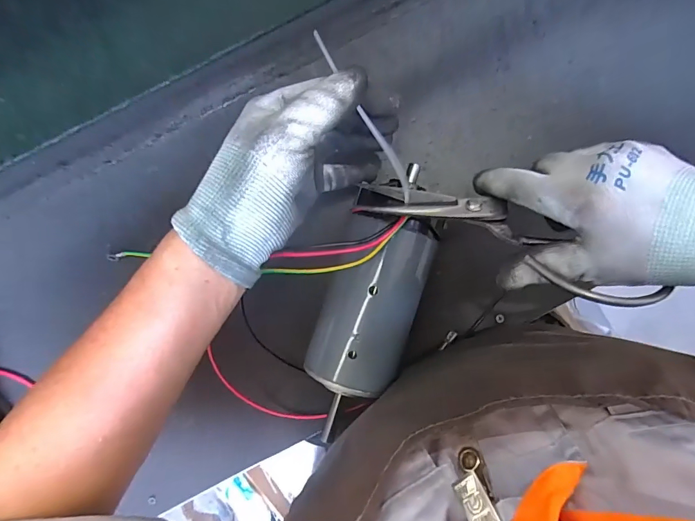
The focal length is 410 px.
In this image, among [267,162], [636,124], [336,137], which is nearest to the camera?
[267,162]

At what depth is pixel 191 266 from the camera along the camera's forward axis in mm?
231

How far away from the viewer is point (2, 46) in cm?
38.9

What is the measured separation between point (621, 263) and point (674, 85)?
10.12 inches

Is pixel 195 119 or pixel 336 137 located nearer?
pixel 336 137

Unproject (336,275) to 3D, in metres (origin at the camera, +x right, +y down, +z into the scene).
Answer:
(-0.008, 0.012, 0.320)

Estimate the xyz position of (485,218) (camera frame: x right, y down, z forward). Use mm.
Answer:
(93, -28, 268)

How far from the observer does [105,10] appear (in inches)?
15.16

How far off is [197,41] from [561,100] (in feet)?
1.110

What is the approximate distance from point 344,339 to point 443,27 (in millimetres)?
294

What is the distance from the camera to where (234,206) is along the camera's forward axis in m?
0.228

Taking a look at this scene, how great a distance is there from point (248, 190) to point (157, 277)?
2.68 inches

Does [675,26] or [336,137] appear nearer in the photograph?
[336,137]

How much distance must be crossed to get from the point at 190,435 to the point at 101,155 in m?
0.270

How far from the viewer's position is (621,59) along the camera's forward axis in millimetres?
363

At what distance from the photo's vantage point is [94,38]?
0.384 m

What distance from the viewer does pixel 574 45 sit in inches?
14.39

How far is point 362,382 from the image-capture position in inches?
11.97

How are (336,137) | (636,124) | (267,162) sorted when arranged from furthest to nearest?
(636,124) → (336,137) → (267,162)

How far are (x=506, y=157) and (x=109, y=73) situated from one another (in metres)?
0.370

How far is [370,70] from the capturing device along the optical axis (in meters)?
0.369

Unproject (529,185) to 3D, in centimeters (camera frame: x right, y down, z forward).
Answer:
(11.5, -4.7, 25.0)

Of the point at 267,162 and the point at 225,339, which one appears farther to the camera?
the point at 225,339
